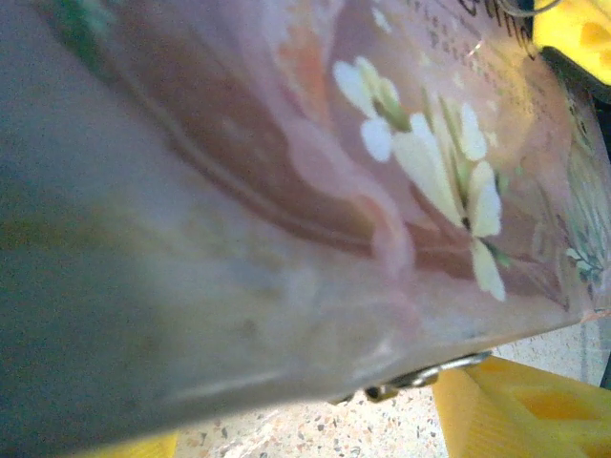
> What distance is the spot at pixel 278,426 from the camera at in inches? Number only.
4.7
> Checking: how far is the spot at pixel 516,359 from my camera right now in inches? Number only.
9.4
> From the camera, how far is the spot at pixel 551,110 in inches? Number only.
3.8
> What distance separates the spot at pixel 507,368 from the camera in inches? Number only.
3.0
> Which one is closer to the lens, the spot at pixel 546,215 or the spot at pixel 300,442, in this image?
spot at pixel 546,215
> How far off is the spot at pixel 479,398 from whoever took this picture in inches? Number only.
2.7
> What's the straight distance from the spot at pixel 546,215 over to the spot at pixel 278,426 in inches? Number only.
3.9
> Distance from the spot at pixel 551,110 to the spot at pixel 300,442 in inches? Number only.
4.9
